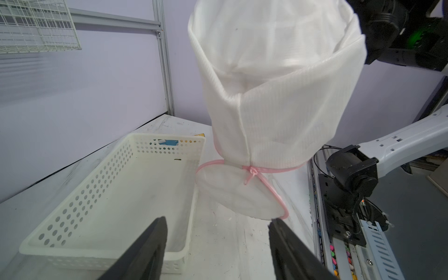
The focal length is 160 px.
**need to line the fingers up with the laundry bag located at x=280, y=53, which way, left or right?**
Right.

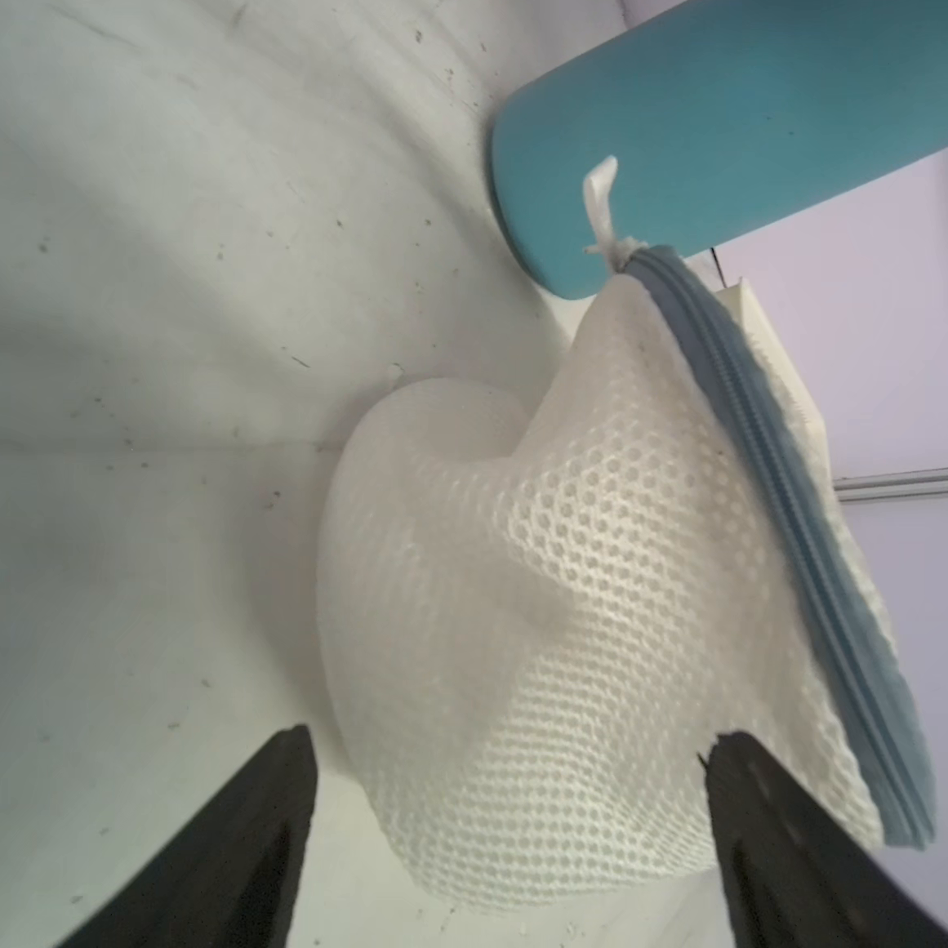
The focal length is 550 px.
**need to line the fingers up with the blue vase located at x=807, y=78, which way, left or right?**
Right.

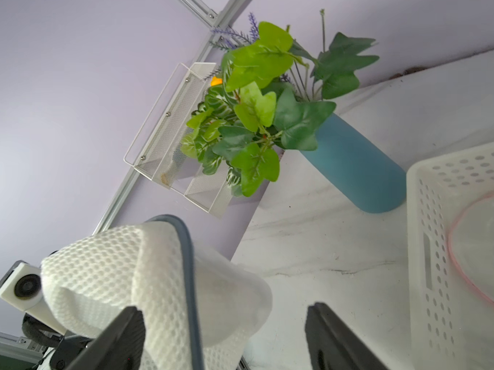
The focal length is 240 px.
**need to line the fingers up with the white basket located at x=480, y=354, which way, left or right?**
Right.

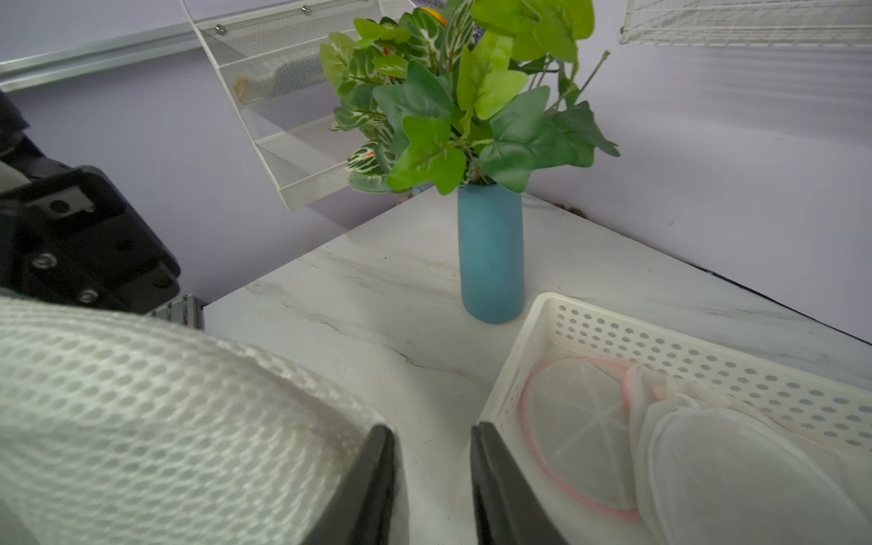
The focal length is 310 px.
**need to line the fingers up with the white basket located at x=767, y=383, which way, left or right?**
Right.

